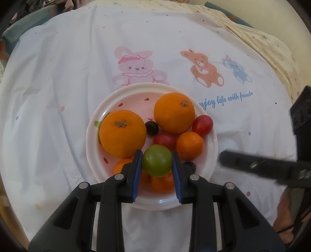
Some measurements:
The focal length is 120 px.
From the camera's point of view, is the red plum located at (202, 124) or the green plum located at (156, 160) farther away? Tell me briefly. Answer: Looks like the red plum.
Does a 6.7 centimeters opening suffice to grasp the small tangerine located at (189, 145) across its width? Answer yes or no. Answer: yes
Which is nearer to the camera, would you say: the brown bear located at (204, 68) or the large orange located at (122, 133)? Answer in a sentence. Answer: The large orange is in front.
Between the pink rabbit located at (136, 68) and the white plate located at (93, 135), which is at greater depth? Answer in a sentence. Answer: The farther one is the pink rabbit.
